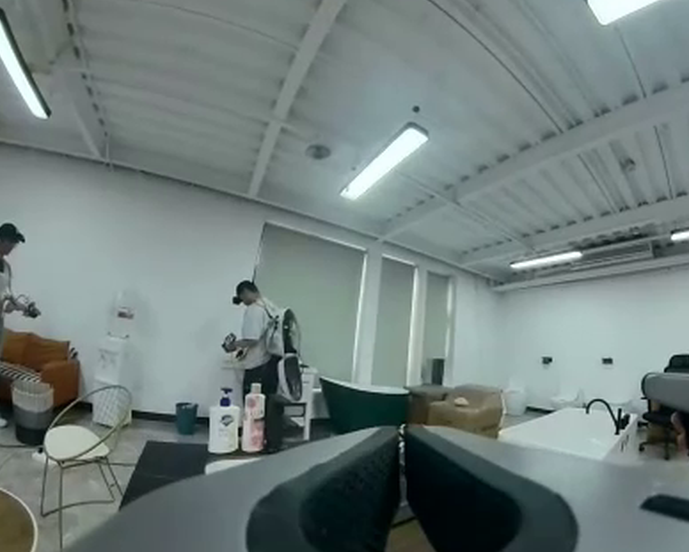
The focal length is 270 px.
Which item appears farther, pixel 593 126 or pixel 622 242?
pixel 622 242

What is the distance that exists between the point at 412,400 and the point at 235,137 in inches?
144.31

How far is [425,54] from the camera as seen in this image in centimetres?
135.4

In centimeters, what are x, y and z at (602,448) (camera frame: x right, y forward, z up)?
(151.8, 96.9, -105.9)

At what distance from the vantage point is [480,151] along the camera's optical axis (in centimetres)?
209.0

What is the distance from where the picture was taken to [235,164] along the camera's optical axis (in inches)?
114.62

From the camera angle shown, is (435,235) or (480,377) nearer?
(435,235)

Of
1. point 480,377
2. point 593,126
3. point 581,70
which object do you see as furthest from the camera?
point 480,377

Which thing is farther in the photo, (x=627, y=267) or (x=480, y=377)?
(x=480, y=377)

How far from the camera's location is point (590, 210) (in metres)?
2.370

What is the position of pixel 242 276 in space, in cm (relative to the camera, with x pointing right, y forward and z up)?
(-125.2, 326.2, 0.5)

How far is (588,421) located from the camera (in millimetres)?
1479

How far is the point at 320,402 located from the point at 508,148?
3.492 m

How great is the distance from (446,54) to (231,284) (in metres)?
3.081

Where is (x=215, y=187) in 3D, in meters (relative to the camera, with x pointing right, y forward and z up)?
(-1.543, 3.055, 1.047)

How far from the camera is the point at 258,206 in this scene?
3471mm

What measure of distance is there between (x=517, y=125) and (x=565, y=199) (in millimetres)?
1382

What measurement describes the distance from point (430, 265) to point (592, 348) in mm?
3211

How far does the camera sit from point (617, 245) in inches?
103.14

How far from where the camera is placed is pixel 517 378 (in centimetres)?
421.3

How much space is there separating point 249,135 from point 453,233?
2983mm

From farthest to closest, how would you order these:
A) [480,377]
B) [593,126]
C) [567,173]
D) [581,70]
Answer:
[480,377], [567,173], [593,126], [581,70]

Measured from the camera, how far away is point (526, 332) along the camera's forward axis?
14.232 ft
